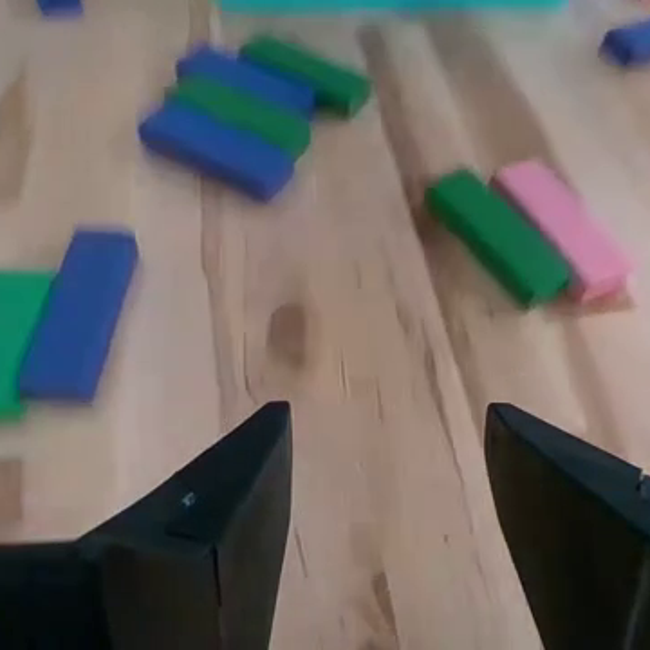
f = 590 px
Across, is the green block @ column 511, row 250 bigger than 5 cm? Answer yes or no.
No
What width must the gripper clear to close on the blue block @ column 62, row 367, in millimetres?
28 mm
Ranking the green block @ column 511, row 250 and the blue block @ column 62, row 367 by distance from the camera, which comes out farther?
The green block
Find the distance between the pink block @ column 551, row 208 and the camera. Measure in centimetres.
26.7 cm
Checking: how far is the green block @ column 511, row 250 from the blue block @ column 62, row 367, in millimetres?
185 mm
